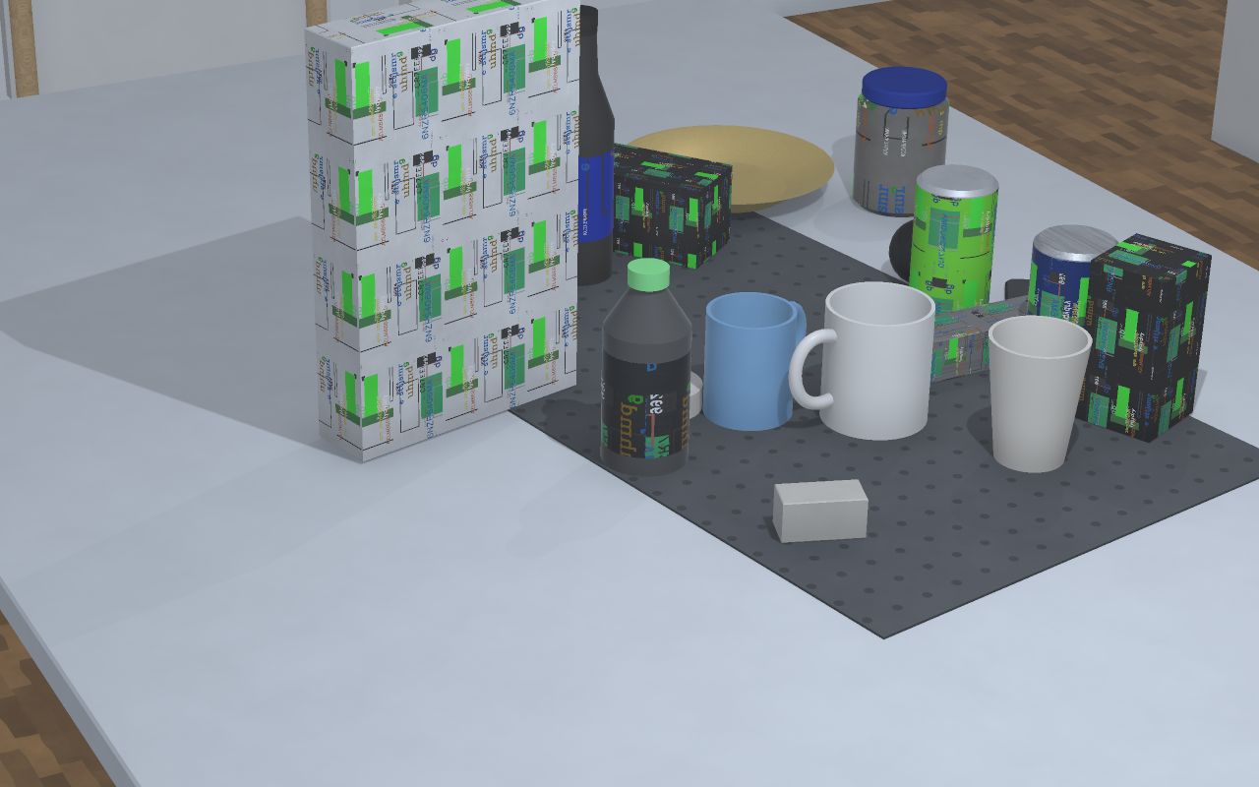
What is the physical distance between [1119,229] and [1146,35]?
9.552ft

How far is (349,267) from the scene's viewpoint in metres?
1.88

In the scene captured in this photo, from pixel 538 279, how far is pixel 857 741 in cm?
51.8

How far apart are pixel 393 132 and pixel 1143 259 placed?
563 millimetres

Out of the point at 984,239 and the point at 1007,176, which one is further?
the point at 1007,176

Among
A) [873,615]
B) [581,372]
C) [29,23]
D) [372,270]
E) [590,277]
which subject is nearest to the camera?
[873,615]

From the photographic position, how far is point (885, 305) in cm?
202.9

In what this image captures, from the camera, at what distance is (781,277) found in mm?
2261

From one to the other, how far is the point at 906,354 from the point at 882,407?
45mm

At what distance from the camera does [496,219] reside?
1949 millimetres

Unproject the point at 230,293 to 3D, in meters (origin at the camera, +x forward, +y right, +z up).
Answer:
(2.216, -0.332, 0.083)

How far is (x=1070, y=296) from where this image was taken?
79.43 inches

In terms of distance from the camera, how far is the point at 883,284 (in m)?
2.02

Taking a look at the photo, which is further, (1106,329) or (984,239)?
(984,239)

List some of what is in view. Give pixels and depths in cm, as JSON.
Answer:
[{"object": "box", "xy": [442, 214], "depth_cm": 191.2}]

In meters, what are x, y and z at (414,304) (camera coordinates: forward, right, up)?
(1.924, -0.155, 0.064)

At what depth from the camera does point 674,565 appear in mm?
1821

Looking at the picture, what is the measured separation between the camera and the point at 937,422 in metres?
2.02
